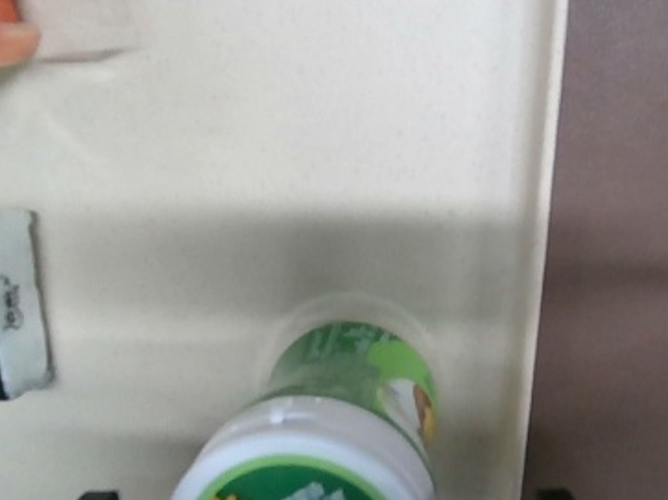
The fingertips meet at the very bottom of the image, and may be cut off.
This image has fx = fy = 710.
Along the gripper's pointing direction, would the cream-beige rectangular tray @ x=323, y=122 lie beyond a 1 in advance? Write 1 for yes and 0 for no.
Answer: 1
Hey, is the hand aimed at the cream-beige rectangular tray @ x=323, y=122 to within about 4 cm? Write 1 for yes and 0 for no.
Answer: 0
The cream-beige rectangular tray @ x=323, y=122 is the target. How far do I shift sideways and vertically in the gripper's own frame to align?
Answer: left: 0.2 in, up: 3.3 in
